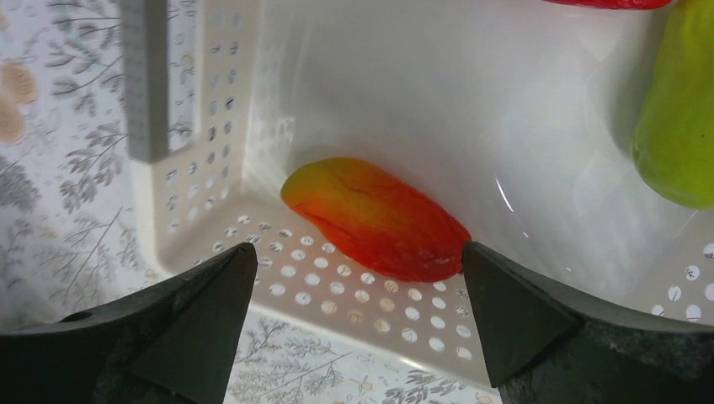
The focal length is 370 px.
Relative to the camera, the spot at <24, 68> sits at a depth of 253 mm.
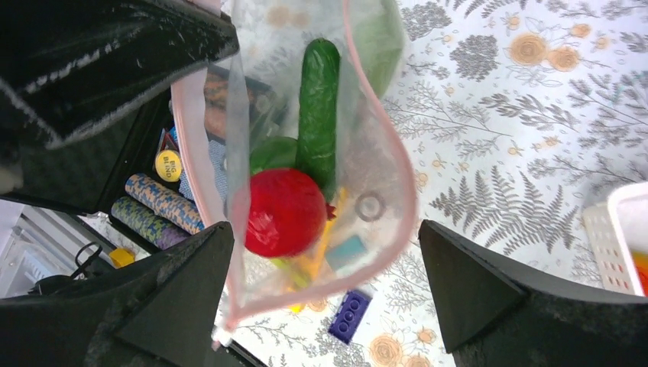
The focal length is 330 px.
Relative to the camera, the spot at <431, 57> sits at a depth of 437 mm.
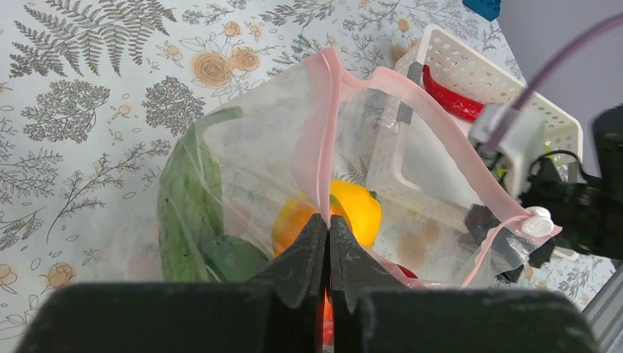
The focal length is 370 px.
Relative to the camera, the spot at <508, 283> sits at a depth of 509 mm.
